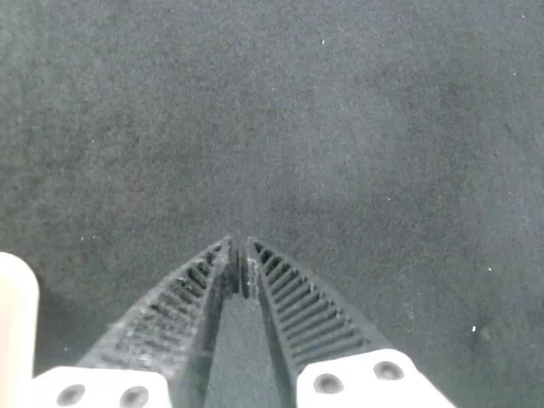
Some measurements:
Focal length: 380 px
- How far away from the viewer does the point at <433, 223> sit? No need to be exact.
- 0.20 m
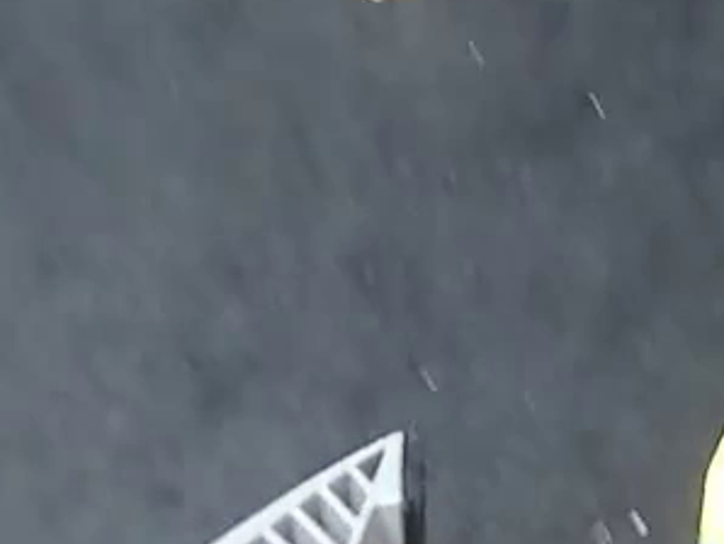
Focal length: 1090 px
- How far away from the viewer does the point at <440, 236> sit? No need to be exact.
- 0.22 m
